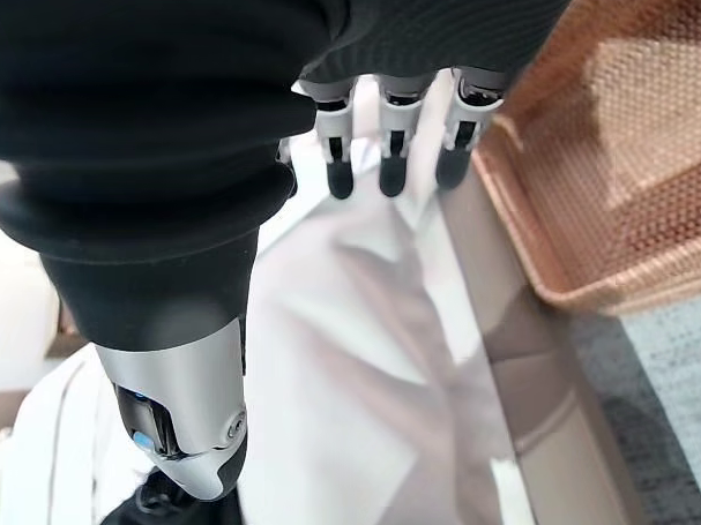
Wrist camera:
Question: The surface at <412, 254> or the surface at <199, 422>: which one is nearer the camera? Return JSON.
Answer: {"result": "surface at <199, 422>"}

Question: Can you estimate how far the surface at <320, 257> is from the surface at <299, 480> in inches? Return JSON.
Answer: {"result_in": 7.6}

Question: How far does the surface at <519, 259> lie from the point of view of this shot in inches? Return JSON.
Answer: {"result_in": 15.4}

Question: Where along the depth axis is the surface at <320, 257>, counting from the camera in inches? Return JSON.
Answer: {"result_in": 14.0}

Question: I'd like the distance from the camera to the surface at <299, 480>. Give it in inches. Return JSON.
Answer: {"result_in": 11.0}

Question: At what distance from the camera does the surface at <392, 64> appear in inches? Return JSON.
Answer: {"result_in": 3.9}

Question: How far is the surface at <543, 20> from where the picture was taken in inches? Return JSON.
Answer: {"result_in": 3.4}

